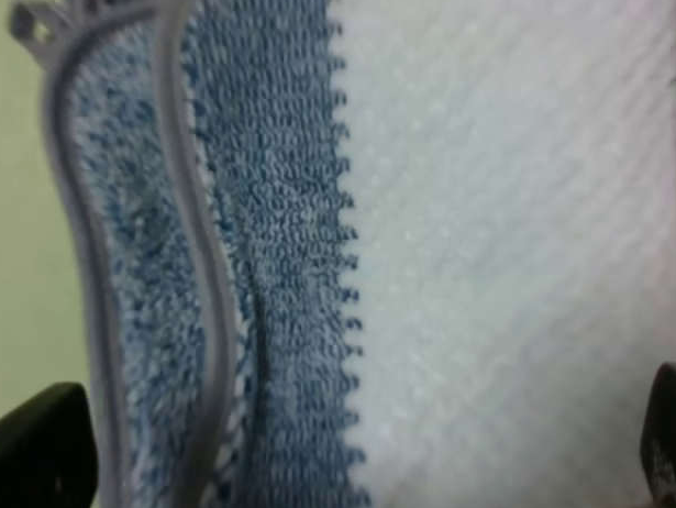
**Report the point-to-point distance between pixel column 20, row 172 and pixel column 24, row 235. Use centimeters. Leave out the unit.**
2.3

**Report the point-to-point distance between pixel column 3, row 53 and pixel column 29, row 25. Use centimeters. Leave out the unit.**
1.4

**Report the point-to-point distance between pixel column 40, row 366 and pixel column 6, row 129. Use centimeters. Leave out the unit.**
8.5

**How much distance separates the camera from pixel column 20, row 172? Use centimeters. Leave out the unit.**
23.8

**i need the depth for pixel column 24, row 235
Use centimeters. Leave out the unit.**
23.7

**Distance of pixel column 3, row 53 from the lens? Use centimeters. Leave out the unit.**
23.9

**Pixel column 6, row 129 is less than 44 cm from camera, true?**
yes

